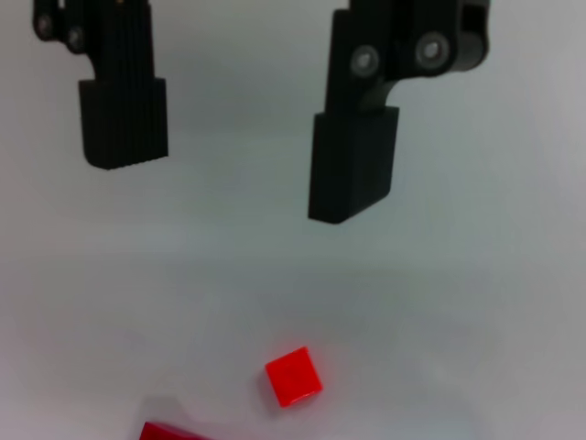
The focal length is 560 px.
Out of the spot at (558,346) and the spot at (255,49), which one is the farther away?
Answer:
The spot at (255,49)
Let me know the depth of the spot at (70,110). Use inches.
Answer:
About 9.1 in
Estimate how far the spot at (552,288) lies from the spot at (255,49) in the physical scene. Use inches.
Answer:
About 5.8 in
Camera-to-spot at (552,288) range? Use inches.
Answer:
About 7.8 in
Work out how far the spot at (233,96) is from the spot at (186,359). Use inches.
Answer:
About 4.1 in
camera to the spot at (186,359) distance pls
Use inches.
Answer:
About 8.0 in
